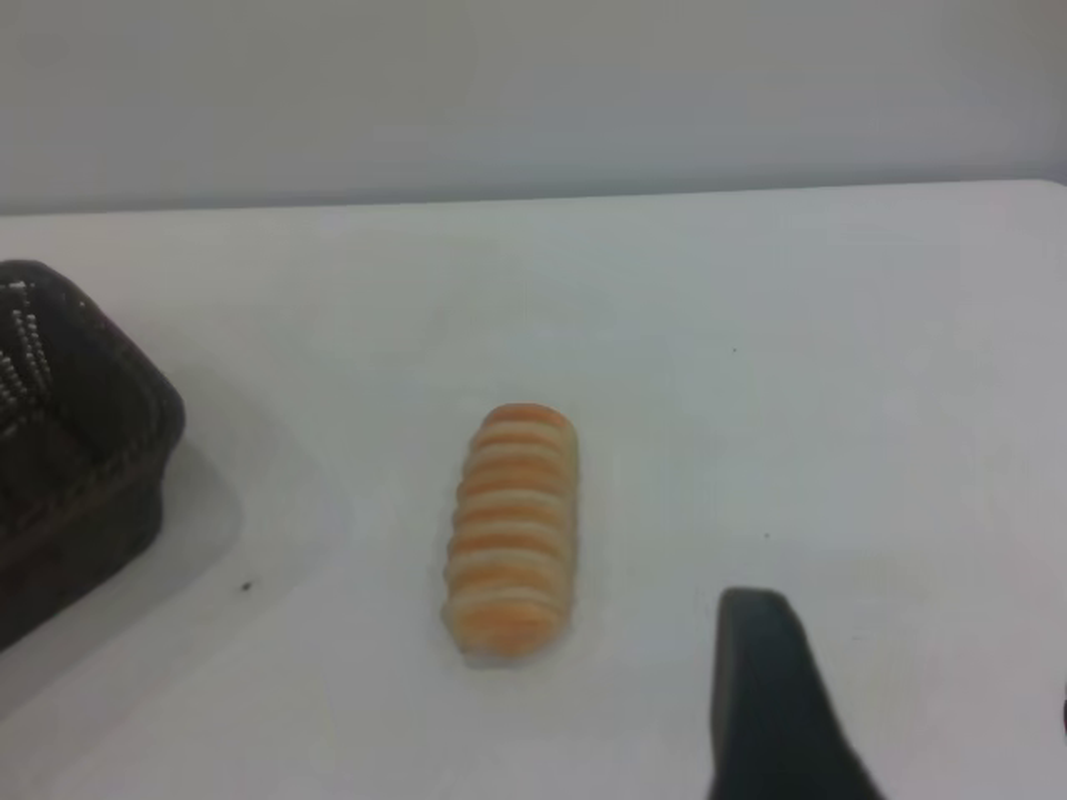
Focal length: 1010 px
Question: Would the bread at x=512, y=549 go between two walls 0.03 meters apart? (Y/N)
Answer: N

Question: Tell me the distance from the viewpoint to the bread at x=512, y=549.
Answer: 48.9 centimeters

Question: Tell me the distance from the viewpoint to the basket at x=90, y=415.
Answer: 56.4 centimeters

